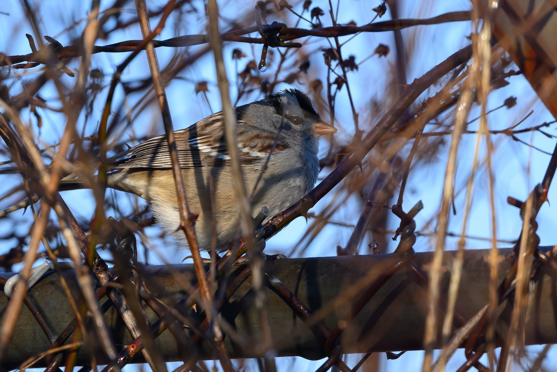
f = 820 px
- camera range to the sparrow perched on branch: 39 cm
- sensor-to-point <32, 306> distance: 25 cm
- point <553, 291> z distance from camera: 24 cm
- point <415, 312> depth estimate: 24 cm
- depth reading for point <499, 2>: 24 cm
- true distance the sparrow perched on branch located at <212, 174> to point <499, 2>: 19 cm
